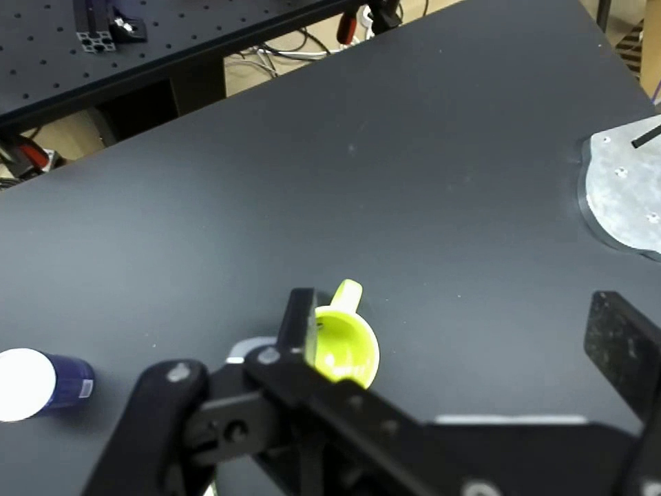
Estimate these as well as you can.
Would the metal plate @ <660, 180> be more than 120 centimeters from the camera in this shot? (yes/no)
No
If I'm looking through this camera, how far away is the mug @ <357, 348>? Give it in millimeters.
The distance between the lens and the mug @ <357, 348> is 491 millimeters.
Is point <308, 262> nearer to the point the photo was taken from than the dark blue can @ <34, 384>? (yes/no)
No
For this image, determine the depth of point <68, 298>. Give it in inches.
The distance between the lens and point <68, 298> is 20.0 inches.
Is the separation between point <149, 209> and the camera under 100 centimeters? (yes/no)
Yes
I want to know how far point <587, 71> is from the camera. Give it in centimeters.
Point <587, 71> lies at roughly 68.9 centimeters from the camera.
